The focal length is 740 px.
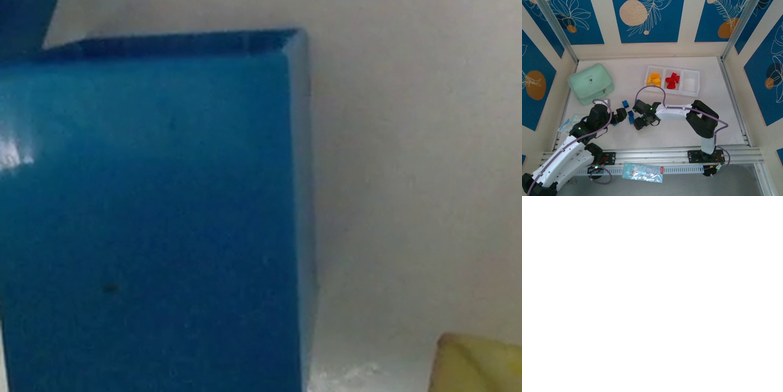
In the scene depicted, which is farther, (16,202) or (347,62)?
(347,62)

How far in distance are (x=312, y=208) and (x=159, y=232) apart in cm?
2.7

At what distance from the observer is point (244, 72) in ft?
0.220

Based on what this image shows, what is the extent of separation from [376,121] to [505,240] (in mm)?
23

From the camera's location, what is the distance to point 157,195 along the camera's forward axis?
0.071 metres

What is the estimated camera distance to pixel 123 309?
0.075m

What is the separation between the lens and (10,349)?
7.8cm

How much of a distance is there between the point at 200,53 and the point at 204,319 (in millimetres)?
26

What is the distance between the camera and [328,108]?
98mm

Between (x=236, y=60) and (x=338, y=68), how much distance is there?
0.107ft

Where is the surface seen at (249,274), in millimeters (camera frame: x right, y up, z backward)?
(-1, -7, -72)

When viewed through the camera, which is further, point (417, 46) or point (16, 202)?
point (417, 46)

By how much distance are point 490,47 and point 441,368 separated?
0.131 ft

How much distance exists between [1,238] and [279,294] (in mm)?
29

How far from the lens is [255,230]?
0.233 ft

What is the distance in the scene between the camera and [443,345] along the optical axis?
3.76 inches

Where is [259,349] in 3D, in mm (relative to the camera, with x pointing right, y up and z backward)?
(0, -15, -75)

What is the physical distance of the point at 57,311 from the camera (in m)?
0.076

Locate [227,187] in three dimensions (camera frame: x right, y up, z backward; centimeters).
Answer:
(-0.3, 0.1, -7.0)

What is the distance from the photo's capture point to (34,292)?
7.6 centimetres
